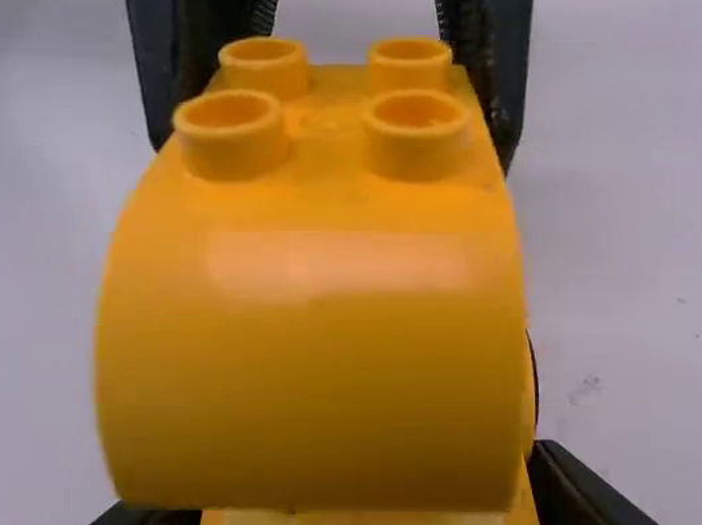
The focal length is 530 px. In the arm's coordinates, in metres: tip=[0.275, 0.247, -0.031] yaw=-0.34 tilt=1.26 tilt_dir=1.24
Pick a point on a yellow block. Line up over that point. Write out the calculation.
Yellow block: at (310, 334)
Spot straight below the gripper: (377, 473)
Gap right in the image ≈ -0.003 m
Gap up in the image ≈ -0.017 m, ignoring height (the point only appears above the landing spot because of the viewpoint)
Image right, in the arm's axes = (cos(yaw), sin(yaw)) = (cos(-0.34), sin(-0.34)) = (0.943, -0.333)
Image up, in the arm's axes = (-sin(yaw), cos(yaw)) = (0.333, 0.943)
Move = gap right × image right + gap up × image up = -0.003 × (0.943, -0.333) + (-0.017) × (0.333, 0.943) = (-0.008, -0.015) m
New position = tip + move = (0.275, 0.247) + (-0.008, -0.015) = (0.267, 0.232) m
Length of the move = √((-0.008)² + (-0.015)²) = 0.017 m
Lined up to begin with (within 0.02 m)? 0.017 < 0.02, so yes
